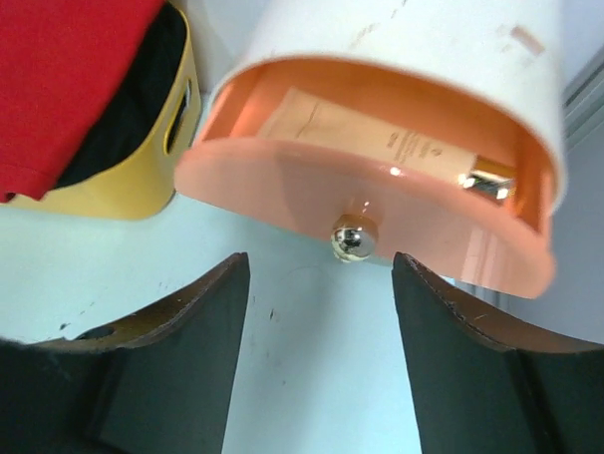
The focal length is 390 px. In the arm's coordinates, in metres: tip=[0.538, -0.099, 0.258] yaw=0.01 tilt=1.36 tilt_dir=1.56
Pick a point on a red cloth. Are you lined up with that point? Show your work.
Red cloth: at (72, 29)
Going straight down, the gripper lands at: (304, 350)
Offset right in the picture ≈ -0.180 m
Offset up in the picture ≈ 0.200 m
Picture right, in the arm's axes = (cos(yaw), sin(yaw)) = (cos(0.01), sin(0.01)) = (1.000, 0.010)
Picture up, in the arm's axes = (-sin(yaw), cos(yaw)) = (-0.010, 1.000)
Move = offset right × picture right + offset up × picture up = -0.180 × (1.000, 0.010) + 0.200 × (-0.010, 1.000) = (-0.182, 0.198) m
Target = tip + move = (0.538, -0.099) + (-0.182, 0.198) = (0.356, 0.099) m
Length of the move = √((-0.182)² + 0.198²) = 0.269 m
Lined up (within 0.02 m)? 0.269 ≥ 0.02, so no
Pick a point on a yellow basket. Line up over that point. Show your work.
Yellow basket: at (132, 190)
Going straight down, the gripper lands at: (304, 350)
Offset right in the picture ≈ -0.154 m
Offset up in the picture ≈ 0.121 m
Picture right, in the arm's axes = (cos(yaw), sin(yaw)) = (cos(0.01), sin(0.01)) = (1.000, 0.010)
Picture up, in the arm's axes = (-sin(yaw), cos(yaw)) = (-0.010, 1.000)
Move = offset right × picture right + offset up × picture up = -0.154 × (1.000, 0.010) + 0.121 × (-0.010, 1.000) = (-0.155, 0.119) m
Target = tip + move = (0.538, -0.099) + (-0.155, 0.119) = (0.383, 0.020) m
Length of the move = √((-0.155)² + 0.119²) = 0.195 m
Already lined up (within 0.02 m)? 0.195 ≥ 0.02, so no
